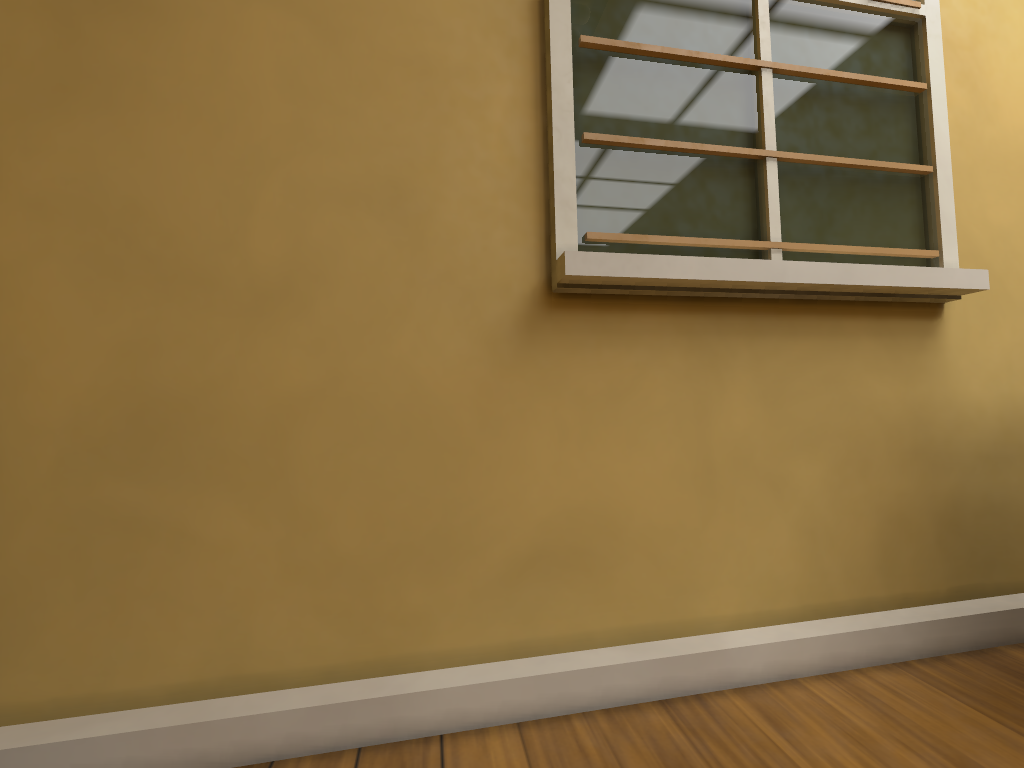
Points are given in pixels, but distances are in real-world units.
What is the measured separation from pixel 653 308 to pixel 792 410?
438 millimetres

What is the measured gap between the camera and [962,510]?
3.842 ft

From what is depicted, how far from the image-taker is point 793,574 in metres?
1.07

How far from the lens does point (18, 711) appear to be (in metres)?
0.77

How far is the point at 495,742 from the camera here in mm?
773

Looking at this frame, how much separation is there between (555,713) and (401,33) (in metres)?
1.43

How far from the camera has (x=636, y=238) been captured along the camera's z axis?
98.9cm

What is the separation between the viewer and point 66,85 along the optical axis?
0.84m

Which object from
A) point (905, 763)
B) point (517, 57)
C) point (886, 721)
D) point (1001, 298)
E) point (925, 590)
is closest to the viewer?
point (905, 763)

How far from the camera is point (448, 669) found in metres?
0.86

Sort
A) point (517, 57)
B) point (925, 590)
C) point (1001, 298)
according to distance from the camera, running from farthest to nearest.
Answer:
point (1001, 298), point (925, 590), point (517, 57)

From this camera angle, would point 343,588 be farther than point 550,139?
No

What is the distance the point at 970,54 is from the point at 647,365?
1.36m

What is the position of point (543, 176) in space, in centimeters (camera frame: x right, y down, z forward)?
(7.2, -47.2, 100.4)

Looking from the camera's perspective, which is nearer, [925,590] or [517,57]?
[517,57]

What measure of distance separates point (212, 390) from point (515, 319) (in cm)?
61.9

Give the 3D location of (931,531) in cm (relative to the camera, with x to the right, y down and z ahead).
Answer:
(109.1, 38.4, 114.9)

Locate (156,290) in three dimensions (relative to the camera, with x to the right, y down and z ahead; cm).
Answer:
(-68.1, -17.9, 84.7)

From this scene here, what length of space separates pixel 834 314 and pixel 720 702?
0.94m

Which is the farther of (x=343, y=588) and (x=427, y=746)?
(x=343, y=588)

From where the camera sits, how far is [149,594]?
81.7 centimetres

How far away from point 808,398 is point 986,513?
24.53 inches

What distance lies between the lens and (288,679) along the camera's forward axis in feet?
2.80
